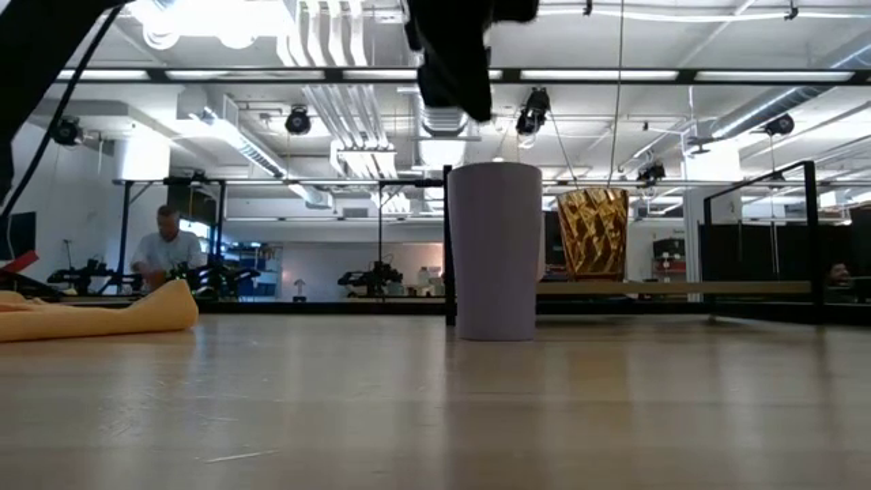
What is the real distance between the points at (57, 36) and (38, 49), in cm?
1.9
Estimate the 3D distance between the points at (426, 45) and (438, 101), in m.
0.106
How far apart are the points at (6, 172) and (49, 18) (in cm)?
13.8
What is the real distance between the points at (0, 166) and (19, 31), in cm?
11.5
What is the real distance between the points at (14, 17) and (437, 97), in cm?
36.0
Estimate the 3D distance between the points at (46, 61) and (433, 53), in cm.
34.3
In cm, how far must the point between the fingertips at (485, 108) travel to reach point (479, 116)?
0.8
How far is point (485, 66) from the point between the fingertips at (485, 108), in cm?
2.9
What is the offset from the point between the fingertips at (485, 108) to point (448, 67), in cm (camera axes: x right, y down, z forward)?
-2.8, -2.7, -0.8
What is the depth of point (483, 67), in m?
0.322
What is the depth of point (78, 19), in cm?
39.2
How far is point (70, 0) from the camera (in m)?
0.378
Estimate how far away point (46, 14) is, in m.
0.368
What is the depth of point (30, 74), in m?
0.381
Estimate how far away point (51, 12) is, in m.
0.370
